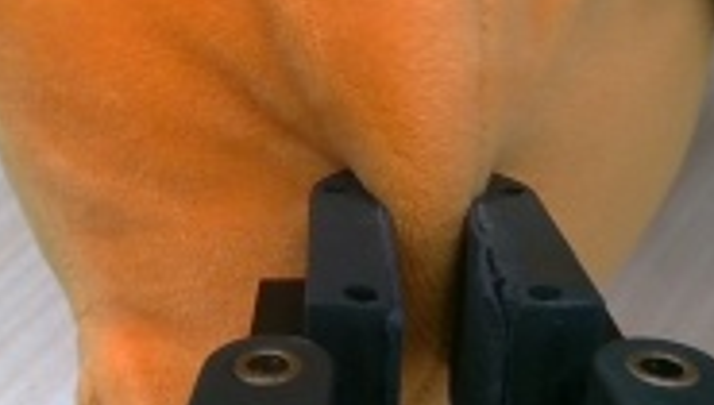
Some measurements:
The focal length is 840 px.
quick q: pixel x=191, y=360 farther from cam than pixel x=476, y=356?
(A) No
(B) Yes
(B)
quick q: pixel x=557, y=125 farther from cam than pixel x=25, y=322?
(A) No
(B) Yes
(A)
Pixel x=237, y=252: more than 6 inches from the lens or not?
(A) No
(B) Yes
(A)
How far is pixel x=191, y=360 to pixel x=530, y=79?
(A) 2.3 inches
(B) 0.8 inches
(C) 1.3 inches
(D) 0.4 inches
(A)
In this picture, how far from the camera is pixel x=214, y=210?
(A) 2.0 inches
(B) 5.8 inches
(C) 2.9 inches
(D) 4.1 inches
(D)
